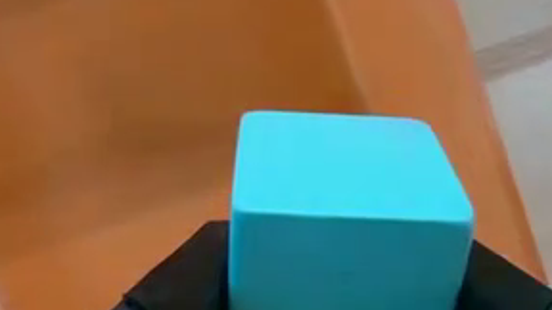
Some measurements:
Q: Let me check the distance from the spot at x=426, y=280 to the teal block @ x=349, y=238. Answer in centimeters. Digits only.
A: 1.2
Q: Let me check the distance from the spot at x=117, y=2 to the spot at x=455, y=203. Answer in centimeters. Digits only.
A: 10.6
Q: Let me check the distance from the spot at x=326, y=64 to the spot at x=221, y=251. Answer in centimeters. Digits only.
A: 7.8
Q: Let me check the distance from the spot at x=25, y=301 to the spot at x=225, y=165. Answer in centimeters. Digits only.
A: 6.5
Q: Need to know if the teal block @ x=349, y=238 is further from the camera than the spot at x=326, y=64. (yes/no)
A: no
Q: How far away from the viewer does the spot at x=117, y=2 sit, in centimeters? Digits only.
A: 15.2
